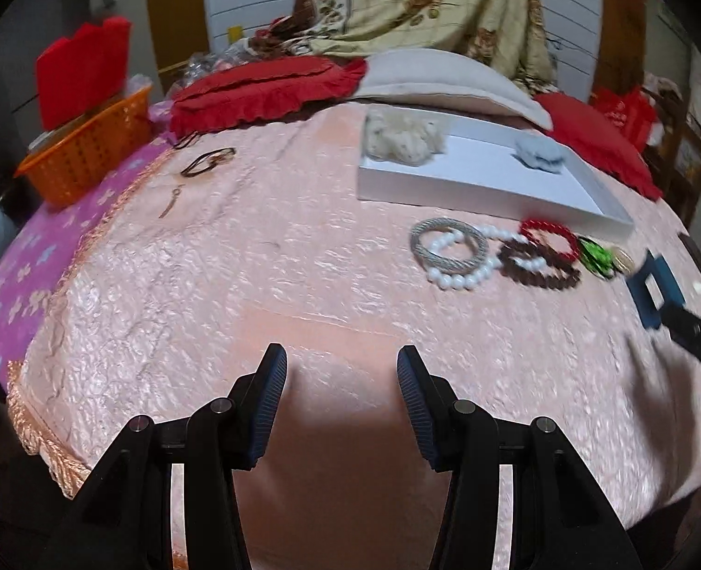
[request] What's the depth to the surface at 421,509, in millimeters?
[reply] ~100 millimeters
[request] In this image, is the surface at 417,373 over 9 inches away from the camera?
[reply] no
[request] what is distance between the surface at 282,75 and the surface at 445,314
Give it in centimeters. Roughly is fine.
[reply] ~44 centimeters
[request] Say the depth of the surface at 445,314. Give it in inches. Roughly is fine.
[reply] ~7 inches
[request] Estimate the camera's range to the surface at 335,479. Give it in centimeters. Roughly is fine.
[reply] ~11 centimeters
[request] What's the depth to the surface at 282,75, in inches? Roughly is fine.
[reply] ~14 inches
